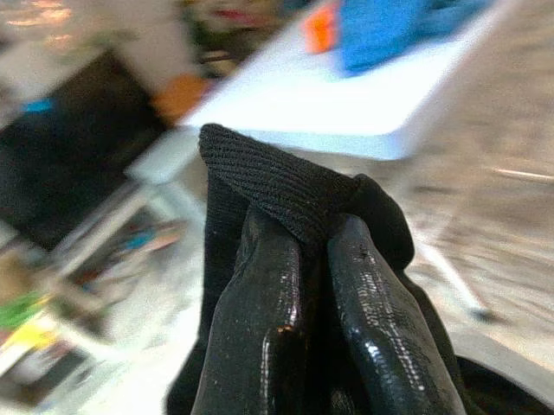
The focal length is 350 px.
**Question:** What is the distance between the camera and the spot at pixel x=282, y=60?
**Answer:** 85.5 centimeters.

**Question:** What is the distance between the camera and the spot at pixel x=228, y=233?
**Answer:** 10.5 centimeters.

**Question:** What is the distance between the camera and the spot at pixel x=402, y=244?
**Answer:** 11.8 centimeters.

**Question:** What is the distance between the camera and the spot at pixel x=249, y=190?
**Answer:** 8.2 centimeters.

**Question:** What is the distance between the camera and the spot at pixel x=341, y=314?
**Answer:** 6.1 centimeters.

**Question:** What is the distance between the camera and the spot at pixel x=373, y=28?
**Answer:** 49.0 centimeters.

